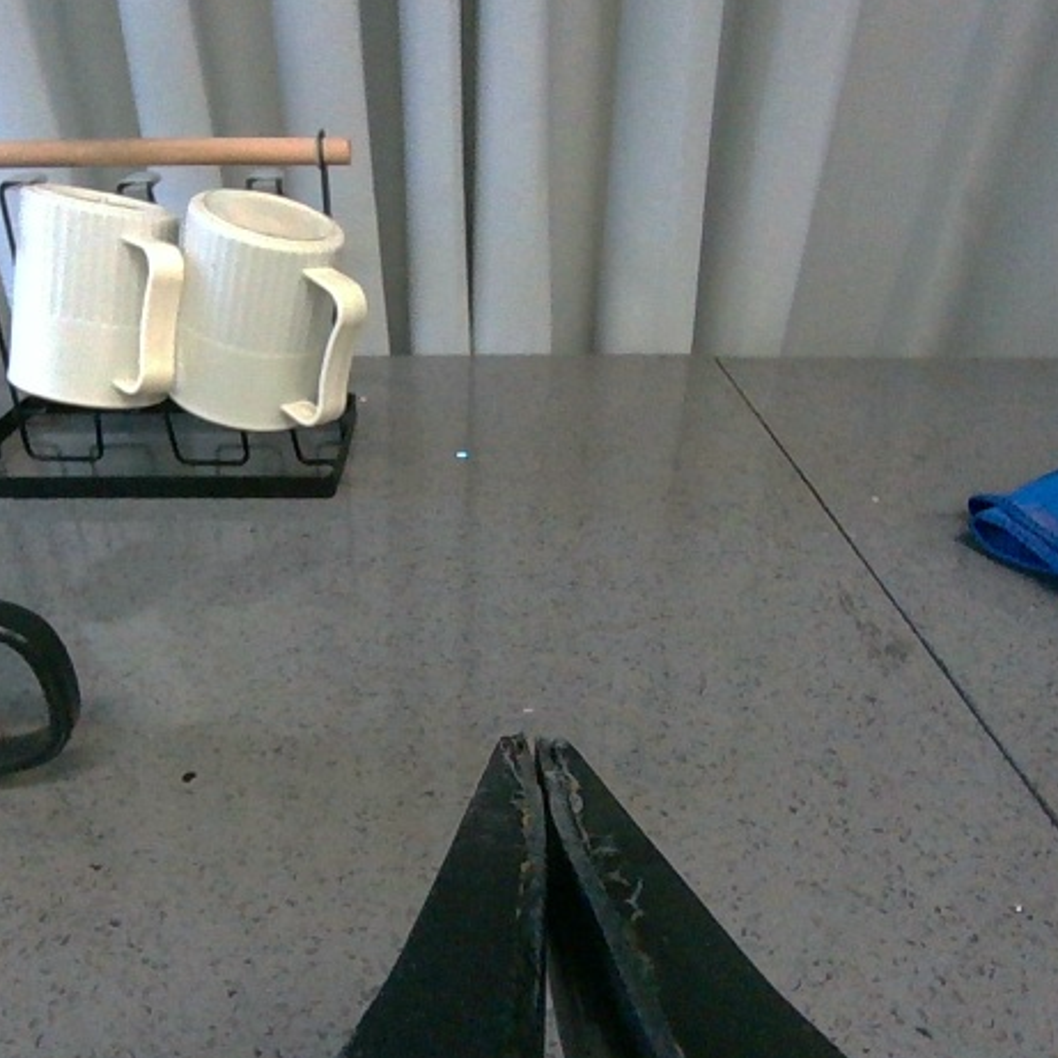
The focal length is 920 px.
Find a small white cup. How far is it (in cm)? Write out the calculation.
Position in the image: (95, 288)
Edges: (89, 407), (102, 194)
Apparent span = sqrt((102 - 89)^2 + (407 - 194)^2) = 213 px
True span: about 10.3 cm
Depth = focal length * true span / apparent span = 920 * 10.3 / 213 = 44.5 cm
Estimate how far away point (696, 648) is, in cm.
38.3
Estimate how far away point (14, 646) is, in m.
0.28
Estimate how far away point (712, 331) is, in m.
0.74
